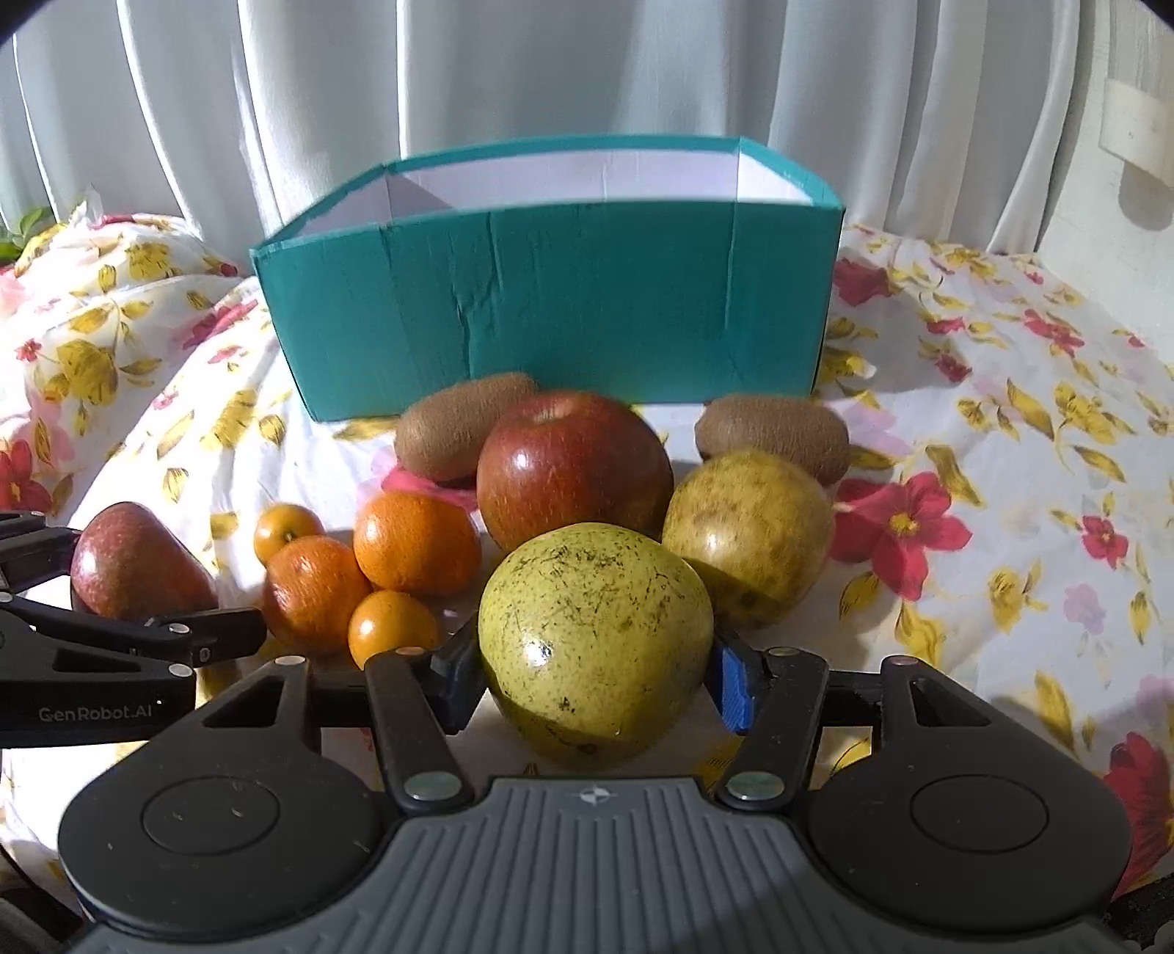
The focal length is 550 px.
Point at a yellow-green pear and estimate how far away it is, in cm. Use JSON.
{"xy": [595, 639], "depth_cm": 10.2}
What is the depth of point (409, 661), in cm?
9.8
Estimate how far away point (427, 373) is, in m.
0.258
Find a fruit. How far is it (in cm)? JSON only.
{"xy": [575, 471], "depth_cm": 17.0}
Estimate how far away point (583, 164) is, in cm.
35.6
